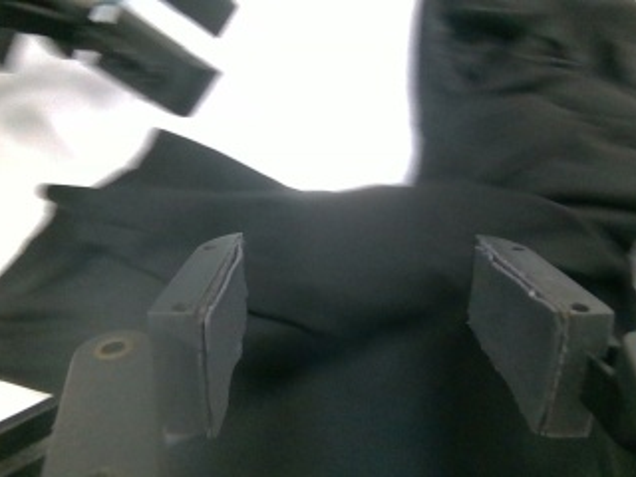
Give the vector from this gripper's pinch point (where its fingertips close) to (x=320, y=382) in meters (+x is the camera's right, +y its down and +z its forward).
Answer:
(-0.008, 0.046, 0.044)

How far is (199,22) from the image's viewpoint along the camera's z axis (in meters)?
0.22

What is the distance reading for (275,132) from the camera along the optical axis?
0.21 metres

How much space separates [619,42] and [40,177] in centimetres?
30.4

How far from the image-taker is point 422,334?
0.16m

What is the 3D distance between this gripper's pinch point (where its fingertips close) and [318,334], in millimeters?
60

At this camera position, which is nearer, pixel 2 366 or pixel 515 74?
pixel 2 366

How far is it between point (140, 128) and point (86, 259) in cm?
7.4

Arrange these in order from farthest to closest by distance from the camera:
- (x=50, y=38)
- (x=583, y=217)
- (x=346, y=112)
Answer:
(x=346, y=112)
(x=583, y=217)
(x=50, y=38)

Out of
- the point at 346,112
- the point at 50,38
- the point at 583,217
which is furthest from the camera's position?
the point at 346,112

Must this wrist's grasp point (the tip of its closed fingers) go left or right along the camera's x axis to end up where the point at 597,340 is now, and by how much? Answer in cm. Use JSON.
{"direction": "right", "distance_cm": 3.6}

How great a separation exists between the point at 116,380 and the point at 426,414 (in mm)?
114

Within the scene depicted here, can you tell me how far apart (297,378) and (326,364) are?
12 mm

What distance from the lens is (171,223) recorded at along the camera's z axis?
177 millimetres

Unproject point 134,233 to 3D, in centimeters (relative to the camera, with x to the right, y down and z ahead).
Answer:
(-7.4, -0.2, 17.4)

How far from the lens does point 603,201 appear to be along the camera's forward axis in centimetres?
17.1

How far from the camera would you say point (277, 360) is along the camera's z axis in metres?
0.16

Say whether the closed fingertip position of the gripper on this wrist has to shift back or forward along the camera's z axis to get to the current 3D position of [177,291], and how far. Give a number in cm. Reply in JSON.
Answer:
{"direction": "back", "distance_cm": 3.6}

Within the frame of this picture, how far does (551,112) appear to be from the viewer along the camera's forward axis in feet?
0.64

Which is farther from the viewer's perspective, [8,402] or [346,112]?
[346,112]

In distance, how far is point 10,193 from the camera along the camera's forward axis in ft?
0.60

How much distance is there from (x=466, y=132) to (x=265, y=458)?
0.16 m

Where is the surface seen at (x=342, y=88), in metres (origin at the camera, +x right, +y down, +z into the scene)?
(0.013, -0.080, 0.230)

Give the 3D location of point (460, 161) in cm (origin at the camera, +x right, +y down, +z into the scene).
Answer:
(6.3, -3.4, 19.1)

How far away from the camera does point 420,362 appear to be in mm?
160

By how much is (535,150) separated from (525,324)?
13.2 centimetres

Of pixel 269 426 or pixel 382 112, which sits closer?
pixel 269 426
